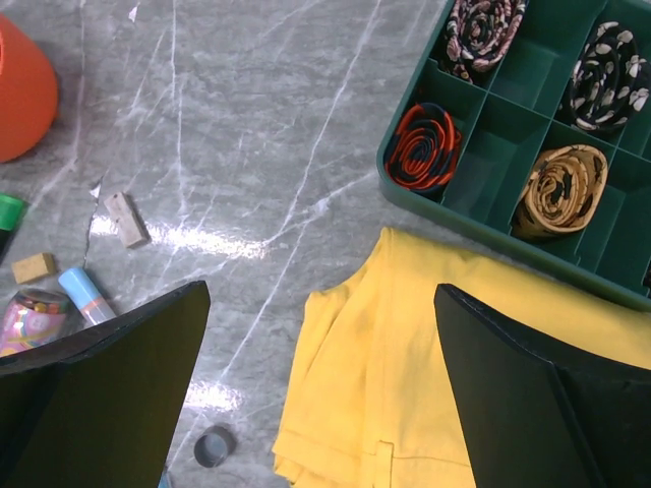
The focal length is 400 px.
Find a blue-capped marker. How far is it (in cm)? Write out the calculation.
Pixel: (75, 282)
Edges: (75, 304), (97, 288)
Size in pixels = sqrt((97 - 75)^2 + (304 - 288)^2) = 27 px
True size: about 2.4 cm
Depth = focal length * true size / size in pixels = 400 * 2.4 / 27 = 35.6 cm
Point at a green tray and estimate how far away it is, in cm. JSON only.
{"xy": [505, 121], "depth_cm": 37.3}
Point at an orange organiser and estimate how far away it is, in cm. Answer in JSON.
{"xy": [27, 81], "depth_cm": 35.6}
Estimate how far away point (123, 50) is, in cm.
42.4
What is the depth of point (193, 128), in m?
0.414
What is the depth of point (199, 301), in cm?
14.3
